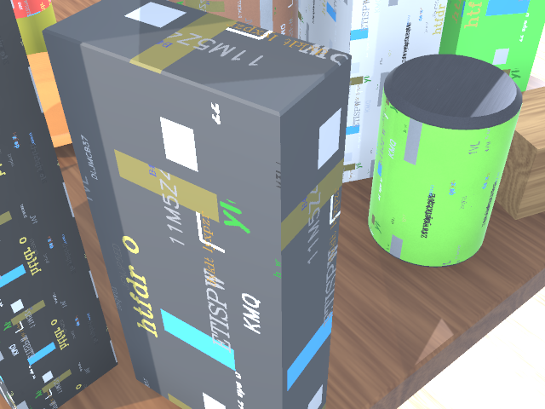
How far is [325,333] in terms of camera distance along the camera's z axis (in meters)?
0.274

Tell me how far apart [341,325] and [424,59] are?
15.9 centimetres

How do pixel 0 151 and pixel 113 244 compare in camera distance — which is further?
pixel 113 244

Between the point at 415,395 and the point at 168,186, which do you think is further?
the point at 415,395

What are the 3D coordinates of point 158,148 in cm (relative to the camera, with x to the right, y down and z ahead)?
(-3.7, -1.8, 20.7)

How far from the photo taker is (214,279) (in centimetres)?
23.4

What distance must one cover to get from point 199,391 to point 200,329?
5.2 cm

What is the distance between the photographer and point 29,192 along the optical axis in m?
0.251

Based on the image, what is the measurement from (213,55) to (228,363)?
0.133 m

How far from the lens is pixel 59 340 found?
302 millimetres

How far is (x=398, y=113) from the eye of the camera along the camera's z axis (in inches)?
13.29

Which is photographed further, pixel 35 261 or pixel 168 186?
pixel 35 261

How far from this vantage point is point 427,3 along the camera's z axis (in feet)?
1.252

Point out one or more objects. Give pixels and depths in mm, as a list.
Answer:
- can (440, 157): 336 mm

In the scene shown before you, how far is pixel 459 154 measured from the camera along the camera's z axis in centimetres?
33.3

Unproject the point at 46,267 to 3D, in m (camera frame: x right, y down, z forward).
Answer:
(-0.097, 0.027, 0.275)

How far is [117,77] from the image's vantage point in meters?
0.198

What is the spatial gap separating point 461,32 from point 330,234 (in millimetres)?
229
